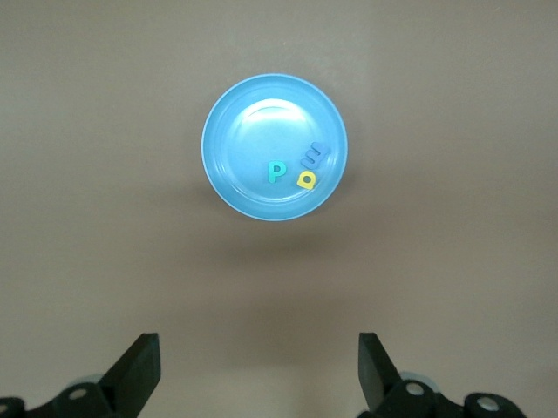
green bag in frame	False
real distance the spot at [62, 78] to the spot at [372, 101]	42 cm
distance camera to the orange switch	Not in the image
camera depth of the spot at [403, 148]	48 cm
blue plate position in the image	[244, 122]
